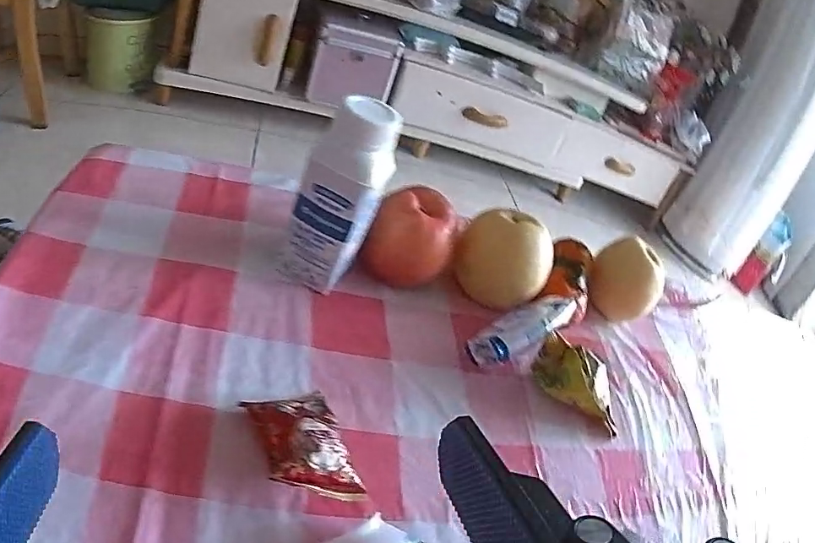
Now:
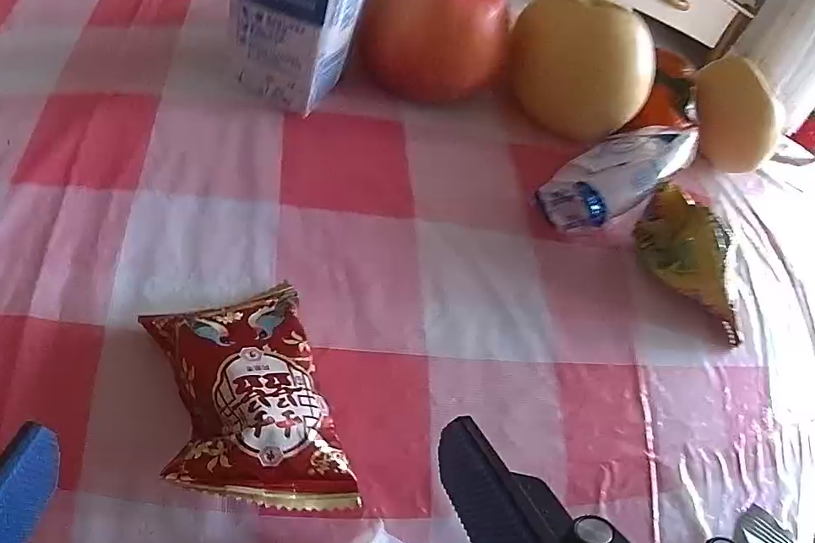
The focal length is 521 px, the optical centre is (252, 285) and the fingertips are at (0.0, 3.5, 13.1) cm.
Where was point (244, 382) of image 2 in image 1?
[308, 432]
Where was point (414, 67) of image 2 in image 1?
[394, 265]
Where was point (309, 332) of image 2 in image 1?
[335, 415]
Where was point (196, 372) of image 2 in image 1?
[280, 429]
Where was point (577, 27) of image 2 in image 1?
[499, 238]
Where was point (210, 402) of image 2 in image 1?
[288, 445]
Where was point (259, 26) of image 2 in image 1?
[307, 237]
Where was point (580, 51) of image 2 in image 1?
[500, 253]
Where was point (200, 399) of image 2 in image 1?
[281, 445]
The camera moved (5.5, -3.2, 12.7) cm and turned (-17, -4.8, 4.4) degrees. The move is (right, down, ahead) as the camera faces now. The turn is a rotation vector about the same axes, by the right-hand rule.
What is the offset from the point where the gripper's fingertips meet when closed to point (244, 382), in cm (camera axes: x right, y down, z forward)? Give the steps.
Same point in image 1: (308, 432)
Lens distortion: small
With the camera's turn undone = (308, 432) rotated by (17, 4.8, -4.4) degrees = (355, 268)
Shift in y = 268 - 382 = -114 px
Pixels from centre = 268 - 285 = -17 px
Depth = (focal length * move down - pixels from centre * move ahead) / shift = (521 * (-3.2) - (-17) * 12.7) / (-114) = (-1667.2 - (-215.9)) / (-114) = -1451.3 / (-114) = 12.7 cm
Right of the camera = (x - centre x) * depth / focal length = (244 - 252) * 12.7 / 521 = -0.2 cm
Down from the camera = (y - centre y) * depth / focal length = (382 - 285) * 12.7 / 521 = 2.4 cm
From the fingertips = (right, down, depth) - fingertips = (-0.2, 2.4, 12.7) - (0.0, 3.5, 13.1) = (-0.2, -1.1, -0.4) cm
Between the fingers? maybe
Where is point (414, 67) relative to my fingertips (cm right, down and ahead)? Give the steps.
Same point in image 1: (394, 265)
Lens distortion: too large to triangulate
Depth by eye ≈ 20.8 cm
Right of the camera ≈ 7.1 cm
Down from the camera ≈ -9.6 cm
From the fingertips = (right, down, depth) - fingertips = (7.1, -9.6, 20.8) - (0.0, 3.5, 13.1) = (7.1, -13.1, 7.7) cm
Between the fingers? no
